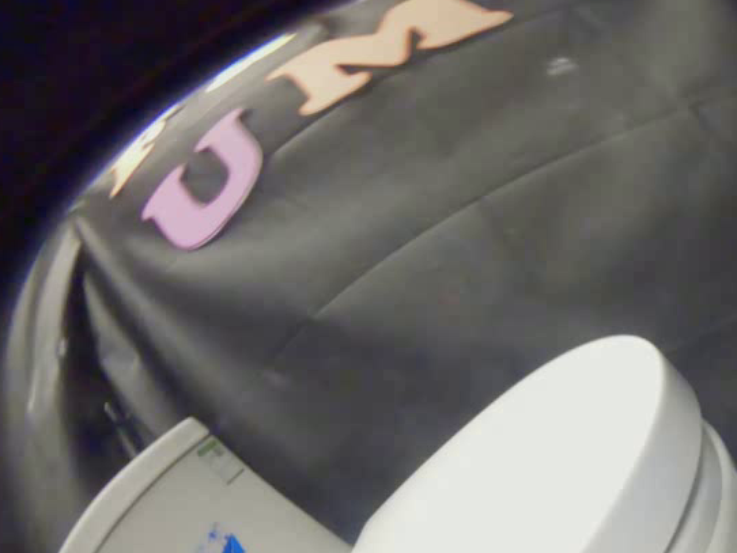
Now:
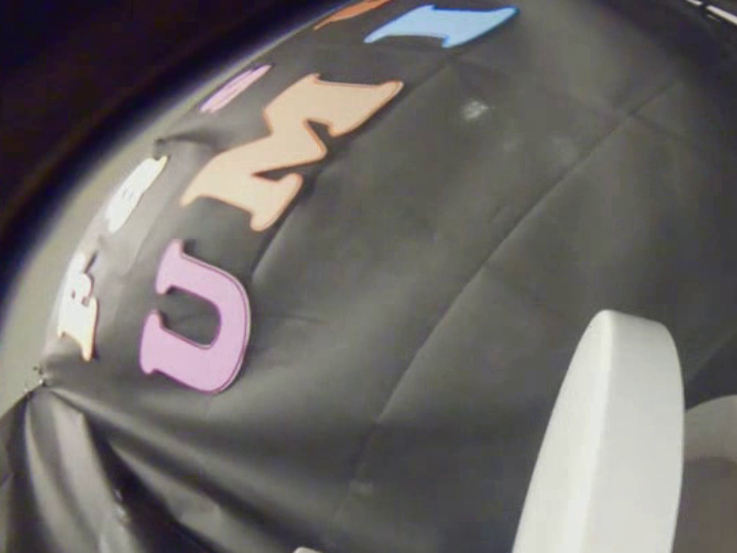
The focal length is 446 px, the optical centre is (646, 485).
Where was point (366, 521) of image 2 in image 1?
[265, 417]
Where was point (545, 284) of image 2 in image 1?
[526, 237]
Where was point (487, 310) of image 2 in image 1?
[460, 244]
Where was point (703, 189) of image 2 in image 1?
[722, 197]
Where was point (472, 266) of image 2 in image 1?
[467, 199]
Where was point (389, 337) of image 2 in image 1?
[360, 243]
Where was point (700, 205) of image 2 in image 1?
[711, 211]
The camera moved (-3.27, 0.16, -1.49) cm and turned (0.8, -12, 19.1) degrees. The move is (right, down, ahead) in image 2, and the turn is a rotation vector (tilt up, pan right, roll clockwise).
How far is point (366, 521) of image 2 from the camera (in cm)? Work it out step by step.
Same point in image 1: (265, 417)
Lens distortion: too large to triangulate
Depth ~ 74.5 cm
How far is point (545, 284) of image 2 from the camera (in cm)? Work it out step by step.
Same point in image 1: (526, 237)
Lens distortion: too large to triangulate
Depth ~ 58.4 cm
